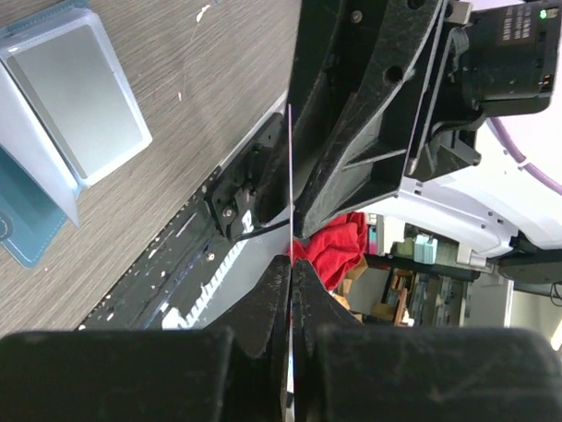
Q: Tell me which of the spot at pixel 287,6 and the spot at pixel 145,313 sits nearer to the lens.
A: The spot at pixel 145,313 is the nearer one.
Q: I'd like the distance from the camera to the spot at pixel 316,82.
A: Looks like 18.3 centimetres.
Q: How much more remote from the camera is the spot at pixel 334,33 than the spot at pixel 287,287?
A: Estimated 7.5 centimetres.
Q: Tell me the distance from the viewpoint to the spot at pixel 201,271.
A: 45.4 centimetres or so.
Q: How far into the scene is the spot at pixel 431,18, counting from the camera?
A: Somewhere near 15.6 centimetres.
